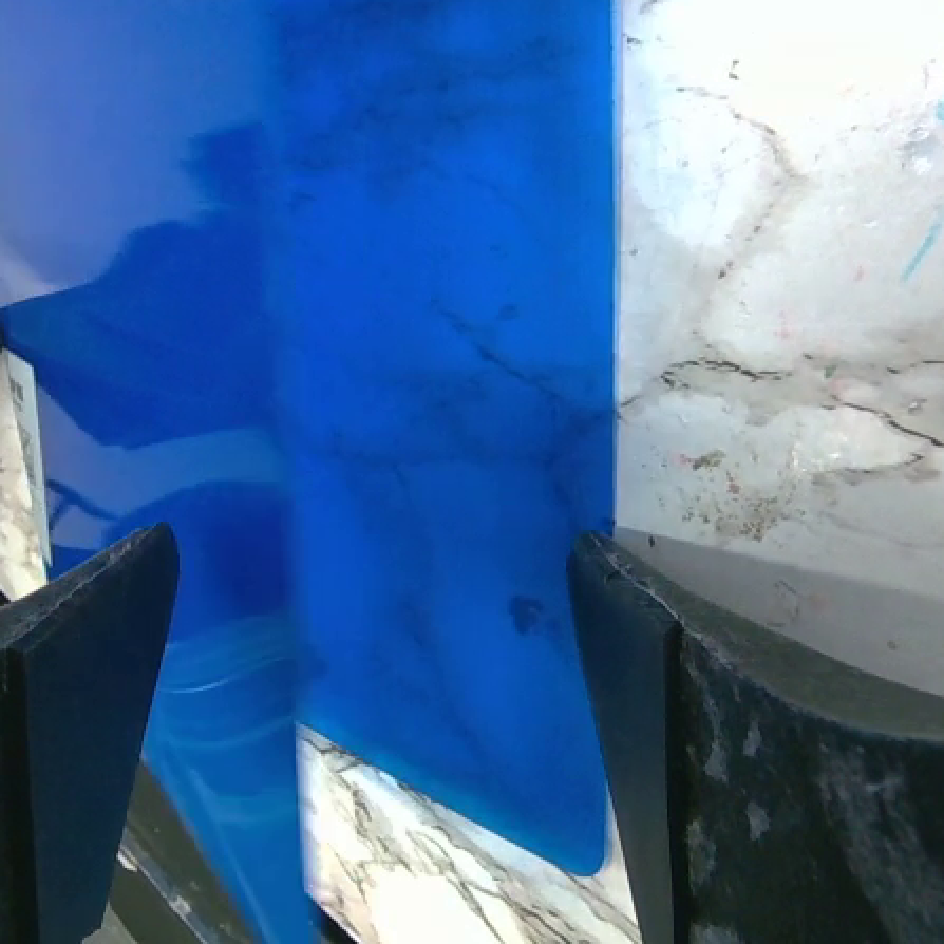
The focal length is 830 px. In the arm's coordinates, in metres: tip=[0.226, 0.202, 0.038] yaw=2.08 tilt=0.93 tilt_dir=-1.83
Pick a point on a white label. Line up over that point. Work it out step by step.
White label: pixel (20, 372)
Going straight down, the gripper lands at: (474, 508)
Error right in the image ≈ -0.231 m
Error up in the image ≈ 0.000 m
Image right, in the arm's axes = (cos(yaw), sin(yaw)) = (cos(2.08), sin(2.08)) = (-0.487, 0.873)
Image up, in the arm's axes = (-sin(yaw), cos(yaw)) = (-0.873, -0.487)
Move = error right * image right + error up * image up = -0.231 * (-0.487, 0.873) + 0.000 * (-0.873, -0.487) = (0.112, -0.202) m
New position = tip + move = (0.226, 0.202) + (0.112, -0.202) = (0.338, 0.000) m
Distance to move = sqrt(0.112^2 + (-0.202)^2) = 0.231 m
Lined up to begin with (within 0.02 m)? 0.231 >= 0.02, so no
